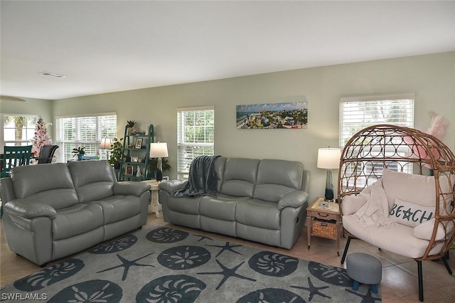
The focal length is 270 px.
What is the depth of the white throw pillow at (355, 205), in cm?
309.2
